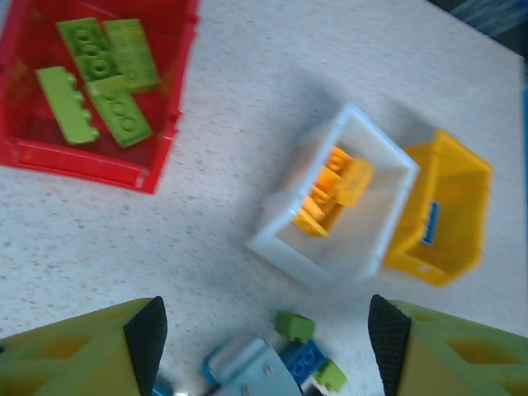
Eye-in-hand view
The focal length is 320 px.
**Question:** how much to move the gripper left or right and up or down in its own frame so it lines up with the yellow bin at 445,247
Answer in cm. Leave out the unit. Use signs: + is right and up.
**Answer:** (+24.8, -19.3)

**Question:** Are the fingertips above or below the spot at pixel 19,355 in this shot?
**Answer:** above

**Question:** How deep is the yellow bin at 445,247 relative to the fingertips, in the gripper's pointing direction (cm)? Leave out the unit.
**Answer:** 30.3

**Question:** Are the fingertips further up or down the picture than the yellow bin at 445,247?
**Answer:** down

